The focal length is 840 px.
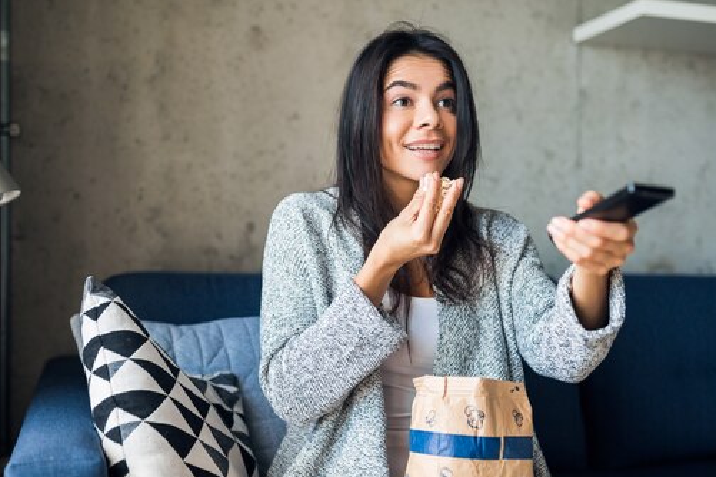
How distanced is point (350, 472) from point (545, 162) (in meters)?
1.53

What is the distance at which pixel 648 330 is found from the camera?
212 cm

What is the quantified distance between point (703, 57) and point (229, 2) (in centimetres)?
160

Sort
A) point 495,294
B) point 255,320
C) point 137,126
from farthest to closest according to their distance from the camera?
point 137,126 > point 255,320 > point 495,294

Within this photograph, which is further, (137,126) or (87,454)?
(137,126)

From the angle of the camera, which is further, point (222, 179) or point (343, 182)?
point (222, 179)

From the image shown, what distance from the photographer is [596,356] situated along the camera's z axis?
1.30 meters

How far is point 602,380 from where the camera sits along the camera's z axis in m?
2.05

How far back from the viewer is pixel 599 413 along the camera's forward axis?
6.66 feet

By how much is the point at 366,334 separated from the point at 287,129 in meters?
1.19

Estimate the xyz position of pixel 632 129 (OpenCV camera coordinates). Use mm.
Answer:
(883, -352, 2713)

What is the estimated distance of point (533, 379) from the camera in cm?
196

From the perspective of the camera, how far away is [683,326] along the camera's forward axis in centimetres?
215

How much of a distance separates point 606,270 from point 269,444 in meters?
0.79

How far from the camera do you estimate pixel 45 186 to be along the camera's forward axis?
212 cm

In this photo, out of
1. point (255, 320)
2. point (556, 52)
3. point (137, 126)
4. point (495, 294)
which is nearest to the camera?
point (495, 294)

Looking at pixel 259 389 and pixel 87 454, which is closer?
pixel 87 454

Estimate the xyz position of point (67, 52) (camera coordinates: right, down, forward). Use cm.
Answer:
(-73, -47, 213)

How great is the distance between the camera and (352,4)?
7.83 ft

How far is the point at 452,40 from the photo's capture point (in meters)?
2.48

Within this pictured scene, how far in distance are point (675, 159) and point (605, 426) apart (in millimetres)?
1130

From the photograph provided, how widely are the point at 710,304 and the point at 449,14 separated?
110 centimetres

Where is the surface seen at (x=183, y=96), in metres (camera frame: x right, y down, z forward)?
(-0.46, -0.38, 2.22)
